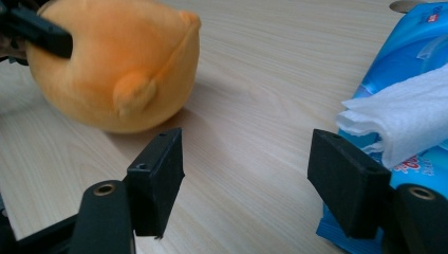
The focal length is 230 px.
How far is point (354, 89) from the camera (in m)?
0.23
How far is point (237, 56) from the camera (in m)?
0.31
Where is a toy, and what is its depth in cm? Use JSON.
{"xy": [116, 64], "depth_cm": 16.9}
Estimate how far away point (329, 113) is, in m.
0.22
